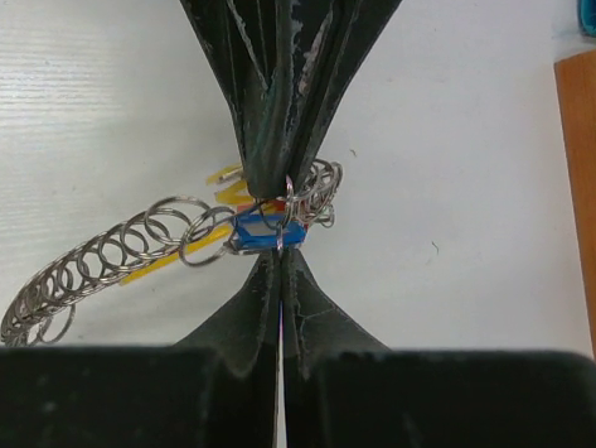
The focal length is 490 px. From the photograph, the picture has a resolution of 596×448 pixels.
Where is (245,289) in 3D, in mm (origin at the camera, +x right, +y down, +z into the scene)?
(-12, 14, 109)

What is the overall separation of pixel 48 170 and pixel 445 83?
0.275m

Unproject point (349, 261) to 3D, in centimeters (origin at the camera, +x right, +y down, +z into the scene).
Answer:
(3.4, 2.5, 33.1)

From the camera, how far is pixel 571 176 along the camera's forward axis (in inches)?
16.07

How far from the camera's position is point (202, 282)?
11.53 inches

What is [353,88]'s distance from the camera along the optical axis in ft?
1.088

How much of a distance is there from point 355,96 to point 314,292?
0.249m

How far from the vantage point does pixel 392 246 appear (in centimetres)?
34.4

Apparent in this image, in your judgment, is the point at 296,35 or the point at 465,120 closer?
the point at 296,35

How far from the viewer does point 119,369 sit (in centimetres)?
3.3

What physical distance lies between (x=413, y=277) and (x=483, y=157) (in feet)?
0.358

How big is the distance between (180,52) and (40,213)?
0.121 meters

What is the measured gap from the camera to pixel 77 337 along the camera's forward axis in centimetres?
26.7

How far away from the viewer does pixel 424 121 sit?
0.354 meters

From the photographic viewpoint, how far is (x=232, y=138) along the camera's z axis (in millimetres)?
299

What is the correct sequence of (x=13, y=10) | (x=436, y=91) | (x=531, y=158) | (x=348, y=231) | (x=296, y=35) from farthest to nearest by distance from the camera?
(x=531, y=158), (x=436, y=91), (x=348, y=231), (x=13, y=10), (x=296, y=35)

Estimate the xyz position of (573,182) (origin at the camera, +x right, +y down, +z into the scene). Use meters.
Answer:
(0.229, -0.035, 0.408)

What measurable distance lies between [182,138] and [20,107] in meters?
0.086

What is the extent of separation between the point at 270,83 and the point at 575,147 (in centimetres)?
36.2

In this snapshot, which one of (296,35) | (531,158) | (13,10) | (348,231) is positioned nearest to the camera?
(296,35)

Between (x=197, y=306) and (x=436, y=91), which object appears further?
(x=436, y=91)

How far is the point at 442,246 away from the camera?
36.1 centimetres

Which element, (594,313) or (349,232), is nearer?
(349,232)
